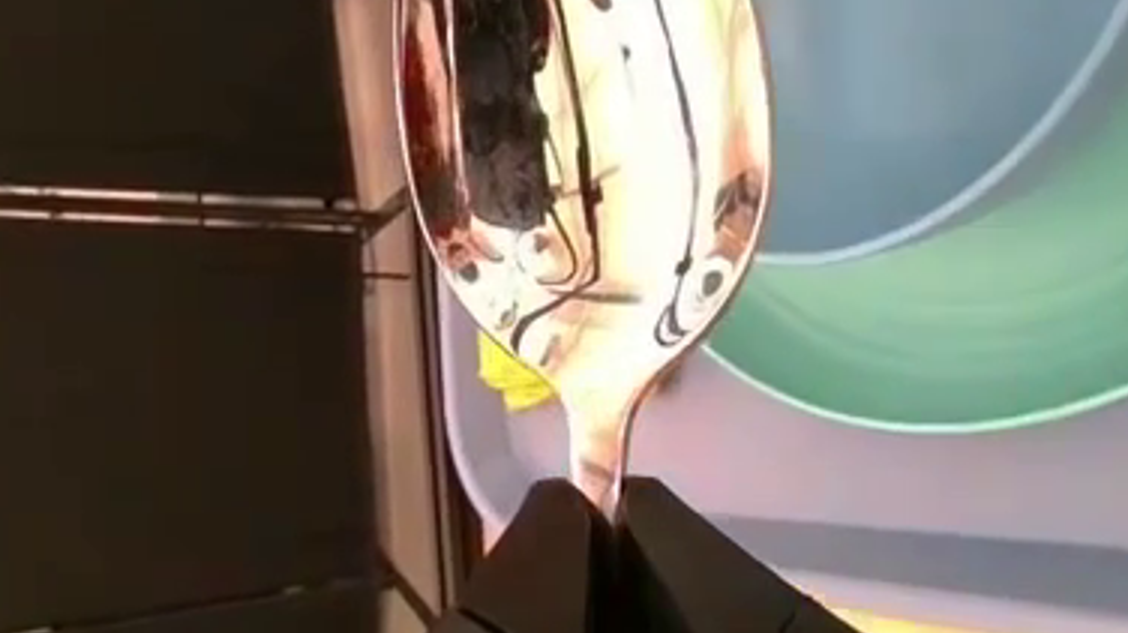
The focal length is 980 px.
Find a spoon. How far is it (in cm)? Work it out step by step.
Pixel: (580, 49)
Edges: (409, 161), (769, 146)
Span in pixels = sqrt((769 - 409)^2 + (161 - 146)^2) = 360 px
True span ≈ 4.2 cm
Depth = focal length * true span / span in pixels = 980 * 4.2 / 360 = 11.4 cm
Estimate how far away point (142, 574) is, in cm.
201.7
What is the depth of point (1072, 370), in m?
0.235
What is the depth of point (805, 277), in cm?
31.0
